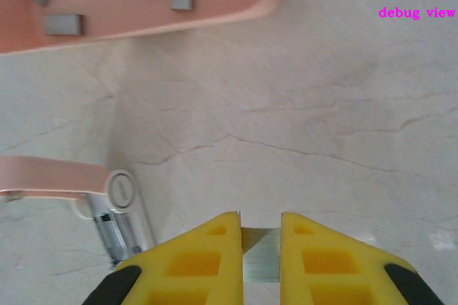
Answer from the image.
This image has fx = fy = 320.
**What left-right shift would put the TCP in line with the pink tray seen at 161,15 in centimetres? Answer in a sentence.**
The sideways correction needed to align the end effector with the pink tray seen at 161,15 is 5.5cm left.

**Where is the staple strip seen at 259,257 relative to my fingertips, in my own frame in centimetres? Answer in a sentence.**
Relative to the gripper's fingertips, the staple strip seen at 259,257 is positioned 0.0cm right, 0.1cm down and 0.8cm back.

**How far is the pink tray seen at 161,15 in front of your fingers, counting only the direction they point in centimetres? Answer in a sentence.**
The fingertips would draw level with the pink tray seen at 161,15 after a forward move of 11.8cm.

